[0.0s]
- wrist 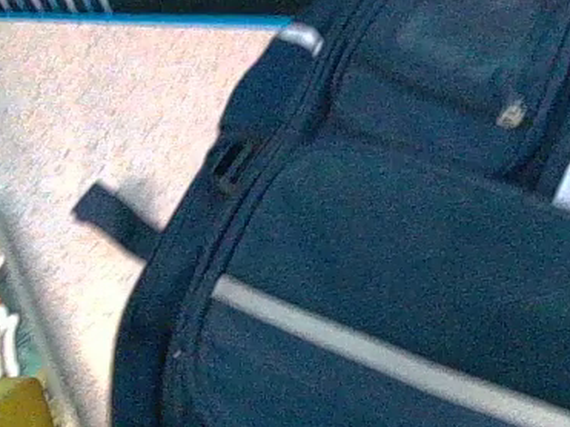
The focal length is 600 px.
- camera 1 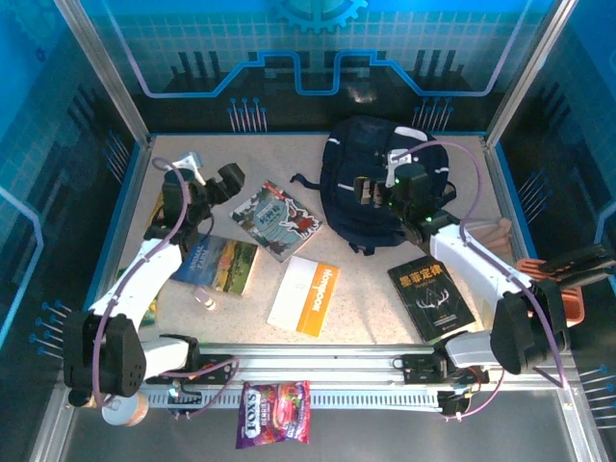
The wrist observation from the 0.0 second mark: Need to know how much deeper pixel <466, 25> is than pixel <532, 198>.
7.9 cm
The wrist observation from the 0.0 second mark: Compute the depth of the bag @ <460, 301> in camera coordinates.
25.6 cm
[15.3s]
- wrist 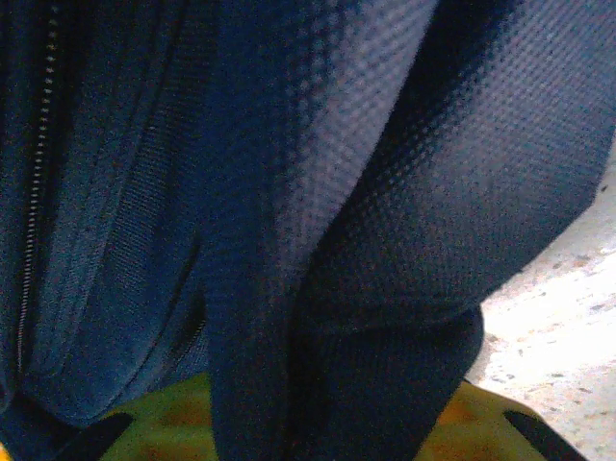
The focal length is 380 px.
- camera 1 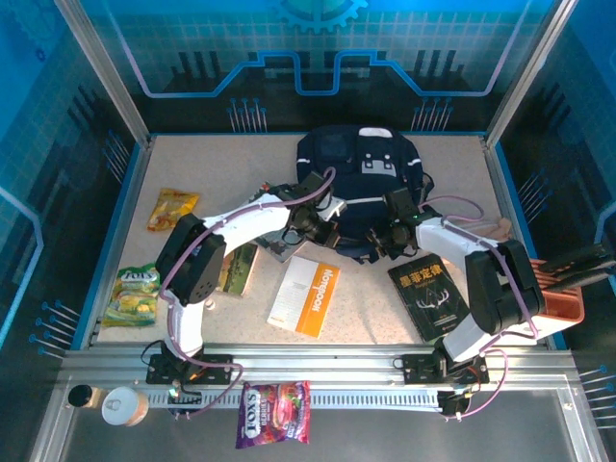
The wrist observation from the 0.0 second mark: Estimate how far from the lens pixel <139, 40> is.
51.5 cm
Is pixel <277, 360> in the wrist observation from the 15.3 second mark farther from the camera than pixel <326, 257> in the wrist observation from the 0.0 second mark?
no
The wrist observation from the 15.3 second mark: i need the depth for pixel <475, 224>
6.7 cm
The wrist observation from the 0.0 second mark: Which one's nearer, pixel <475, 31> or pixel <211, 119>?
pixel <475, 31>
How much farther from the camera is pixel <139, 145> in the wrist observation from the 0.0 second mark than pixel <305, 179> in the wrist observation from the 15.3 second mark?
39.1 cm
